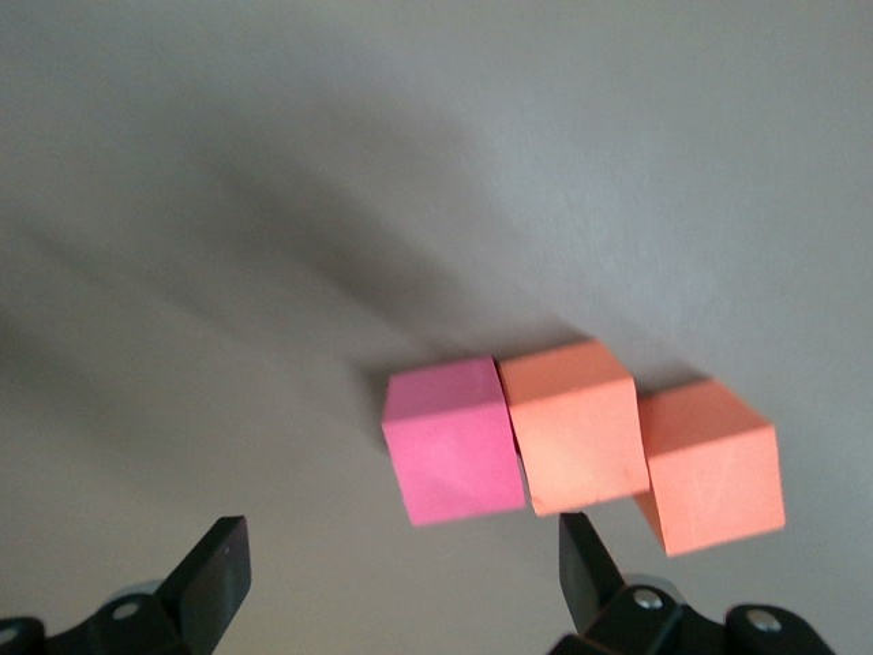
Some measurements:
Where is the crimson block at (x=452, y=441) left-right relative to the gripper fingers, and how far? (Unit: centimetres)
Right by 1.8 centimeters.

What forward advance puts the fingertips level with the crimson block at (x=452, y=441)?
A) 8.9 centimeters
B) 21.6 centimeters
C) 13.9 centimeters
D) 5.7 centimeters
A)

